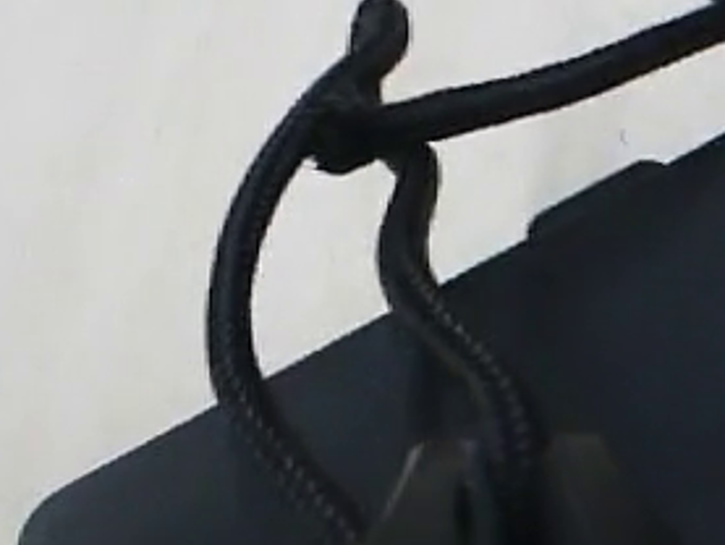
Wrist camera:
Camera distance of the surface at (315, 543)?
around 0.231 metres
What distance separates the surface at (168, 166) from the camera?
around 0.400 metres
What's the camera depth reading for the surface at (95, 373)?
around 0.377 metres
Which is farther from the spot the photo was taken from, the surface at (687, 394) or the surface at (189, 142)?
the surface at (189, 142)
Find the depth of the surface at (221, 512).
around 0.246 metres
